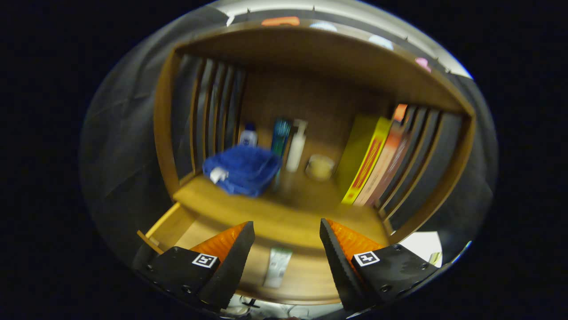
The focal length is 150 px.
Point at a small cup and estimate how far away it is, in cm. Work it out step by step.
Position in the image: (320, 163)
Edges: (307, 163), (332, 172)
Apparent size = √((332 − 307)² + (172 − 163)²) = 27 px
Physical size ≈ 9.4 cm
Depth = focal length × physical size ÷ apparent size = 150 × 9.4 ÷ 27 = 52.2 cm
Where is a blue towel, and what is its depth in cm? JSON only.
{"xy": [243, 167], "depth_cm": 36.5}
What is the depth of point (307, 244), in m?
0.254
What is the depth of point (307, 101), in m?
0.470
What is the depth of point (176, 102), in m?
0.221
